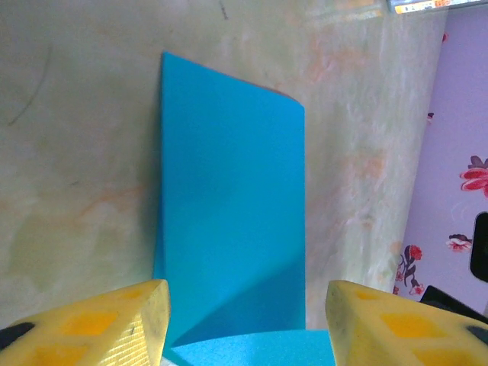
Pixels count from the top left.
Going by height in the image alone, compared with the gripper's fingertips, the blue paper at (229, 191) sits higher.
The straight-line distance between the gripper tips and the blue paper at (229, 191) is 0.04m.
